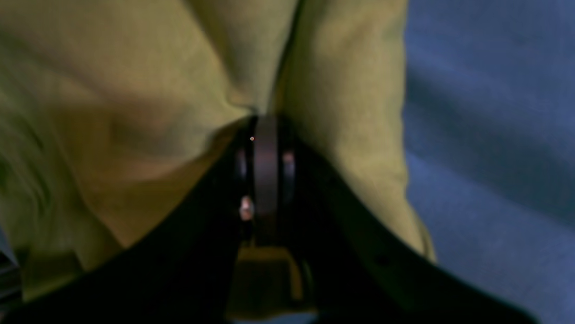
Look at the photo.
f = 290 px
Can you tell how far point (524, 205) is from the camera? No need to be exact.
About 101 mm.
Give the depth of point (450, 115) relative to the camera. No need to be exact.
The camera is 101 mm from point (450, 115).
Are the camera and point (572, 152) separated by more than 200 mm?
no
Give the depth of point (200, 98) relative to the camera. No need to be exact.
111 mm from the camera.
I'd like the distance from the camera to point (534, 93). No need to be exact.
Roughly 94 mm.
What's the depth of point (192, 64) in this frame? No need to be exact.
Depth: 108 mm.
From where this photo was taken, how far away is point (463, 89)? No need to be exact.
98 mm from the camera.
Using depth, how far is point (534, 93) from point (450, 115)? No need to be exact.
About 24 mm apart.
